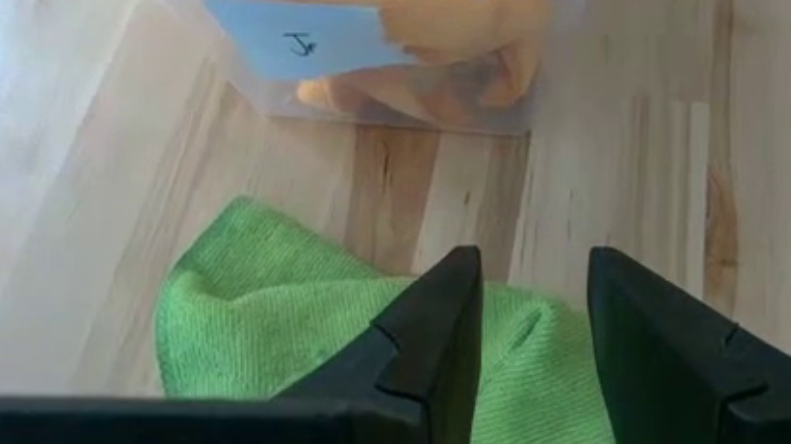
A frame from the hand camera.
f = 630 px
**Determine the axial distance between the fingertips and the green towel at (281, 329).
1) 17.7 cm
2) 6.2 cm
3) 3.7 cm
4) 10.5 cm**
4)

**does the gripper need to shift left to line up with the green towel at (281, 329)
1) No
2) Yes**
2)

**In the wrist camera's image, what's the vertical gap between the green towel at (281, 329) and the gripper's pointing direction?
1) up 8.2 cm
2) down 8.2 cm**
2)

